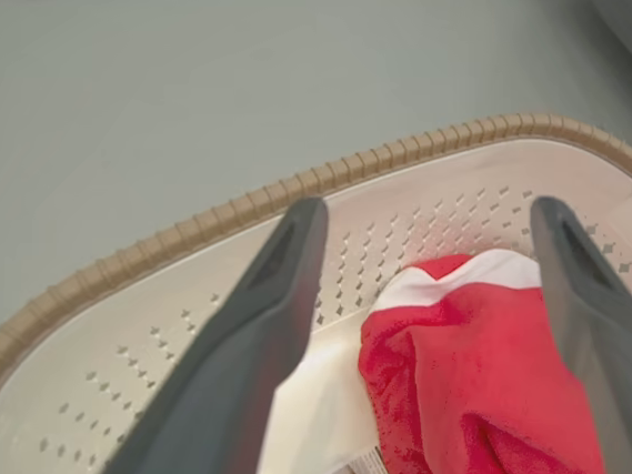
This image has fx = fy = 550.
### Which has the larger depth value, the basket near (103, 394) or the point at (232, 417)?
The basket near (103, 394).

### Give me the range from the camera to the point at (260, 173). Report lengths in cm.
39.7 centimeters.

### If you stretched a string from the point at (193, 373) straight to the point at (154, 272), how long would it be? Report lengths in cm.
13.8 centimeters.

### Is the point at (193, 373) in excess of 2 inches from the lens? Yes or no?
Yes.

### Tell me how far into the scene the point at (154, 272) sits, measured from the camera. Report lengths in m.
0.209 meters.

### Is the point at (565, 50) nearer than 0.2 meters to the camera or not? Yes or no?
No.

